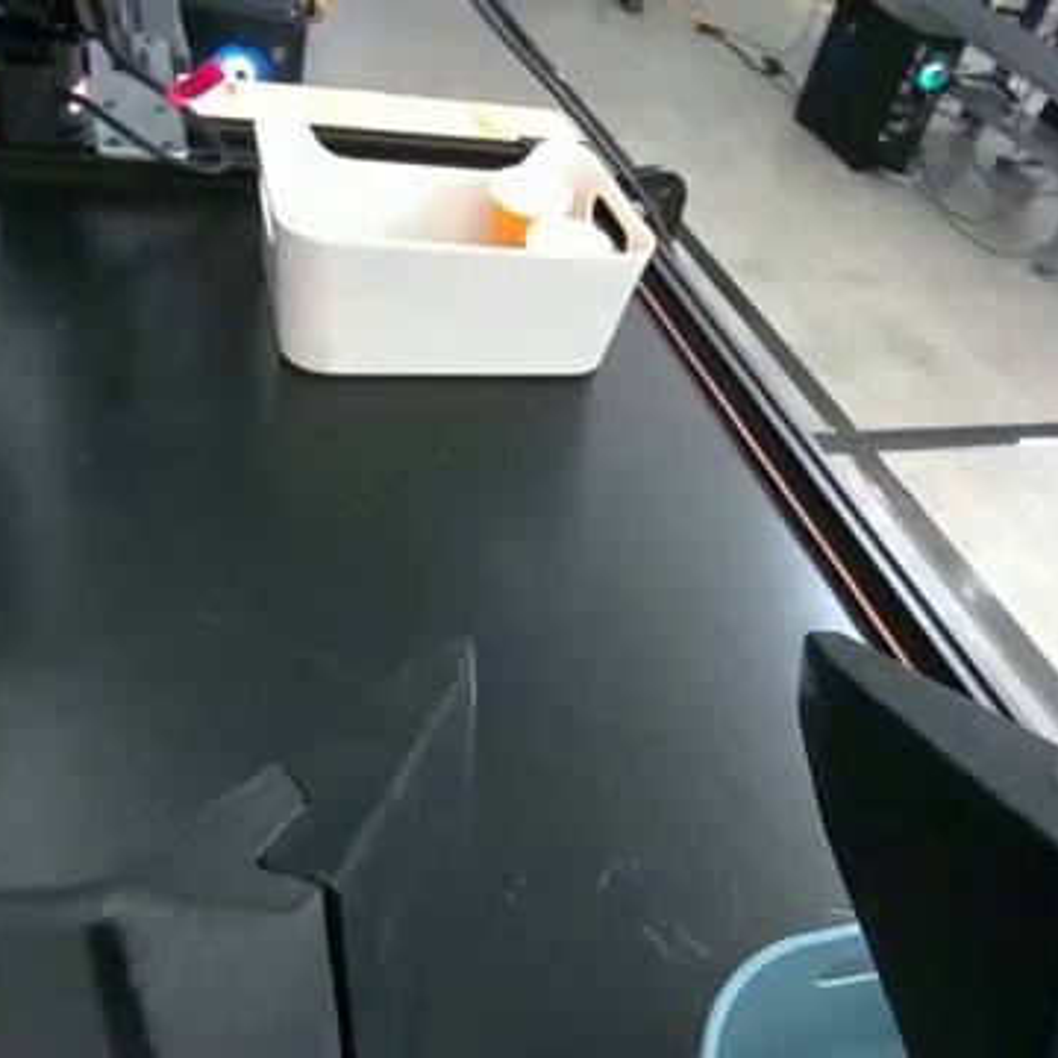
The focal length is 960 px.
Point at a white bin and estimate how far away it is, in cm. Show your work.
Location: (407, 298)
Edges: (270, 243), (642, 266)
Size in pixels = sqrt((642 - 270)**2 + (266 - 243)**2) = 373 px
True size ~ 18.2 cm
Depth = focal length * true size / size in pixels = 960 * 18.2 / 373 = 46.8 cm
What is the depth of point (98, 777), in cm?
30.8
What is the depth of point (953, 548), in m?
1.943
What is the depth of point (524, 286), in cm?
47.7
